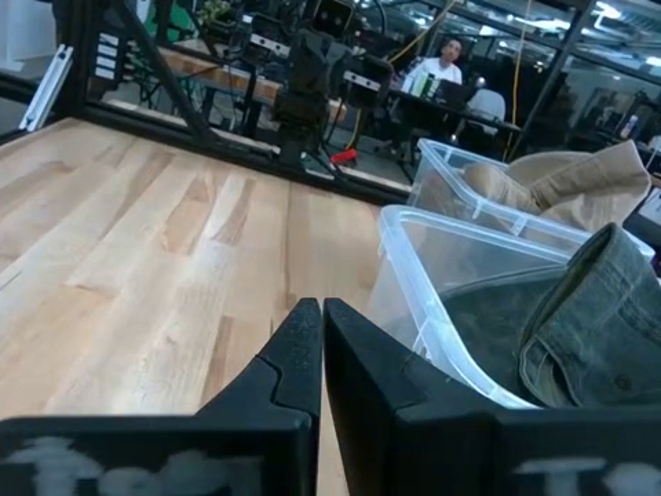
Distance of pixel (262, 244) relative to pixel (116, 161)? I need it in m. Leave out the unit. 0.252
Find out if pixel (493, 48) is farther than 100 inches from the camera yep
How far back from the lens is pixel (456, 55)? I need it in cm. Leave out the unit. 423.7
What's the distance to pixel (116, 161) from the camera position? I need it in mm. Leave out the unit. 590
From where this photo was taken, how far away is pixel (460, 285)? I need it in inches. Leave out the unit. 12.6
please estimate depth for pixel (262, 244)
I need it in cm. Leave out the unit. 52.2
